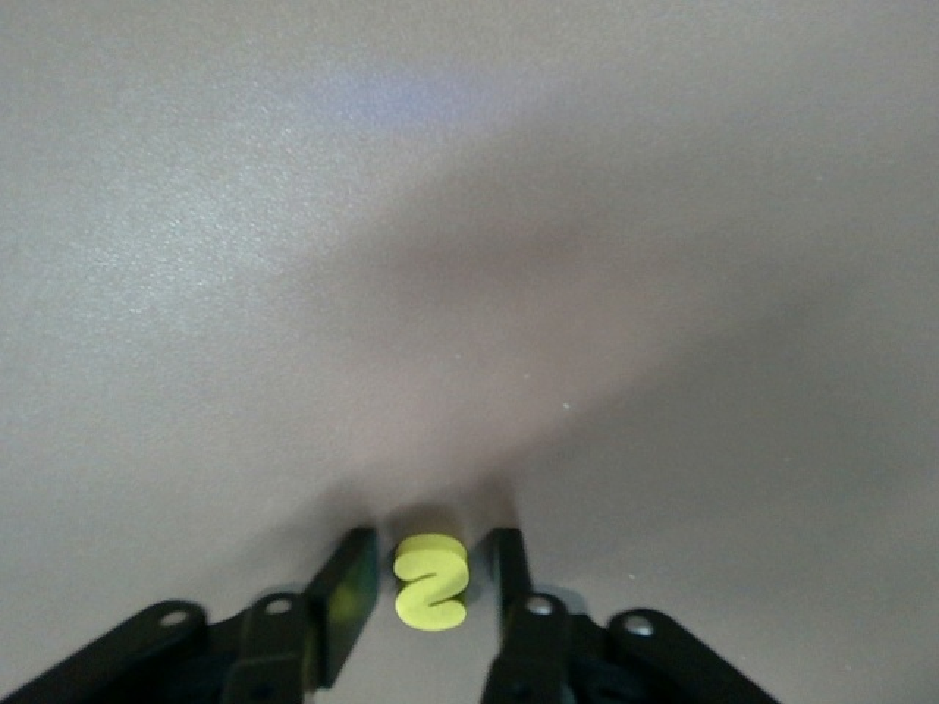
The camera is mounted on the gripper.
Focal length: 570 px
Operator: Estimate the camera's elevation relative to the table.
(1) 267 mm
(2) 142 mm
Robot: (2)
